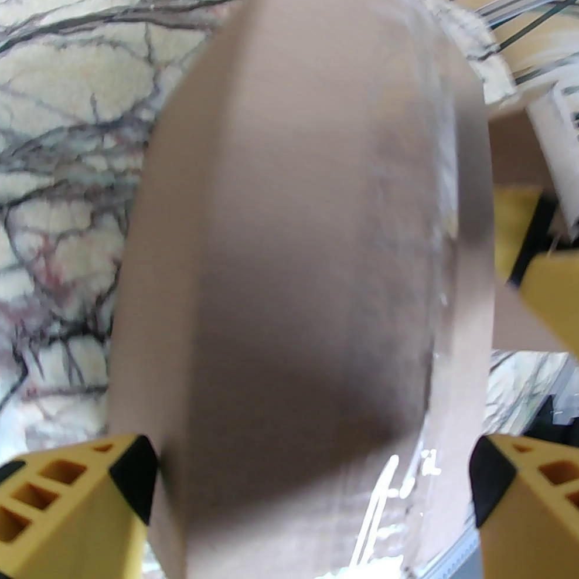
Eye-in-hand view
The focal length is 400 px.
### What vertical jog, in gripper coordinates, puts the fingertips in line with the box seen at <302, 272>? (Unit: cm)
up: 3.6

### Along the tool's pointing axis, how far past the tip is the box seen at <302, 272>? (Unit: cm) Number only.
2.7

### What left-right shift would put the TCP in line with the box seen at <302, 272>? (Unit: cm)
right: 0.3

